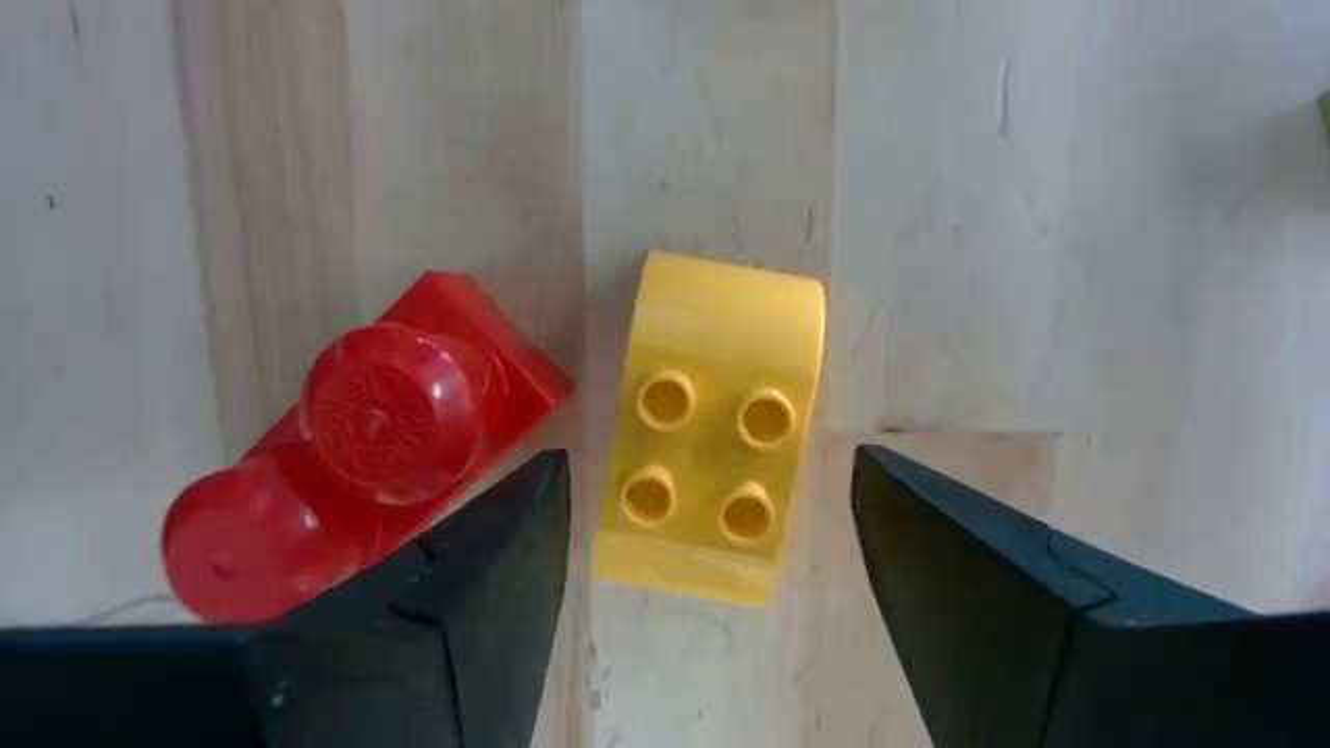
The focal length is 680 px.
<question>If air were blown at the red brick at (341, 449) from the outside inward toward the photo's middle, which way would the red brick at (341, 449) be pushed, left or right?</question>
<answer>Right.</answer>
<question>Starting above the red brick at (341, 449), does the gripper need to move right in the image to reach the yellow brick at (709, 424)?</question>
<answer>Yes.</answer>
